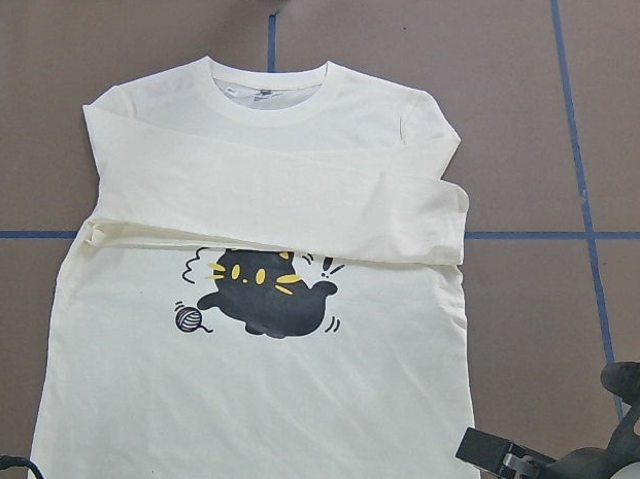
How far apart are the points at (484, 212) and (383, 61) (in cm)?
26.2
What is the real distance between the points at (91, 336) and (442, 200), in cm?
45.9
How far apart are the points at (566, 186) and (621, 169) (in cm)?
7.8
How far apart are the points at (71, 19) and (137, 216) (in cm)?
35.4
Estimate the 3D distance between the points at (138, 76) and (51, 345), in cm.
39.3
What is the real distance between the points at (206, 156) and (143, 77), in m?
0.16
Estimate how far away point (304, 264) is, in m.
0.89
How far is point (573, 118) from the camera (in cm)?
97.0
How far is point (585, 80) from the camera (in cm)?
98.5
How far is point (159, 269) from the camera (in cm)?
88.1
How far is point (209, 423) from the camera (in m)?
0.81
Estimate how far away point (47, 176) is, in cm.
93.0
